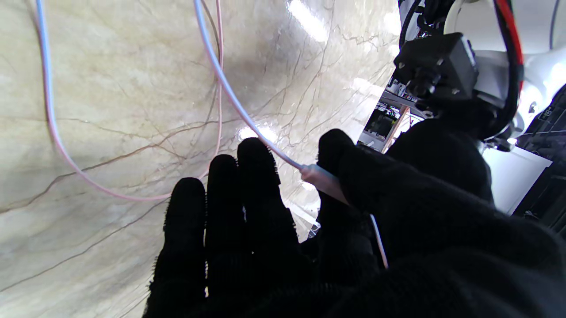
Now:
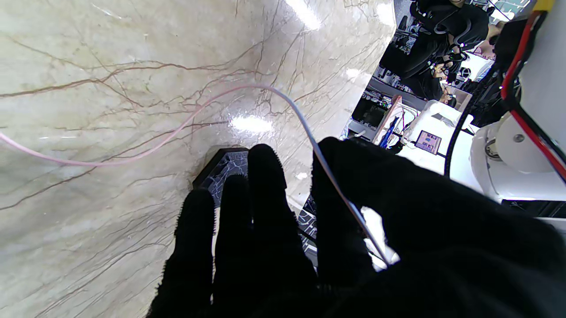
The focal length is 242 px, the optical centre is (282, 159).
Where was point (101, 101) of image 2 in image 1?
[156, 160]
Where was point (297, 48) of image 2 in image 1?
[314, 87]
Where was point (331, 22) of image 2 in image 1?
[345, 59]
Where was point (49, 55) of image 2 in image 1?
[122, 132]
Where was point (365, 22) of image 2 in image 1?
[375, 52]
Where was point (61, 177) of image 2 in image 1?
[120, 225]
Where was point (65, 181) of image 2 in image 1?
[123, 228]
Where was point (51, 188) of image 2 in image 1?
[112, 234]
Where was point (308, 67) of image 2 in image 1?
[323, 101]
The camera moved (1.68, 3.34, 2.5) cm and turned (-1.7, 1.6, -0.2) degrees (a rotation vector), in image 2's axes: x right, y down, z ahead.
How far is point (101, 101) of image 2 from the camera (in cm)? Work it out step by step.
Match in image 1: (156, 160)
Lens distortion: small
Corrected for the turn = (156, 160) rotated by (1.7, -1.6, 0.2) degrees = (147, 152)
Shift in y = 152 - 101 = 51 px
Pixels from centre = 152 - 159 = -7 px
Depth = (focal length * move down - pixels from centre * move ahead) / shift = (242 * 3.34 - (-7) * 2.5) / 51 = (808.28 - (-17.5)) / 51 = 825.78 / 51 = 16.2 cm
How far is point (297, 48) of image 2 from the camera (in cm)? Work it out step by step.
Match in image 1: (314, 87)
Lens distortion: small
Corrected for the turn = (314, 87) rotated by (1.7, -1.6, 0.2) degrees = (308, 79)
Shift in y = 79 - 48 = 31 px
Pixels from centre = 79 - 159 = -80 px
Depth = (focal length * move down - pixels from centre * move ahead) / shift = (242 * 3.34 - (-80) * 2.5) / 31 = (808.28 - (-200)) / 31 = 1008.28 / 31 = 32.5 cm
